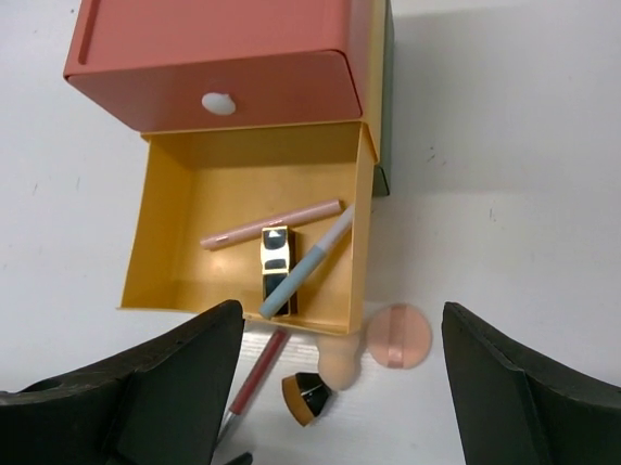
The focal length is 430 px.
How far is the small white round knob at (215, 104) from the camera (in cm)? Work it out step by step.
Actual size ≈ 2.2 cm
Opposite edges: (202, 104), (235, 104)
Size in the image = 235 − 202 = 33 px
Depth = focal length × actual size / size in the image = 430 × 2.2 / 33 = 28.7 cm
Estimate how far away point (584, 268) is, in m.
0.39
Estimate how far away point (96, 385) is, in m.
0.07
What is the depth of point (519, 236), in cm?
40.5
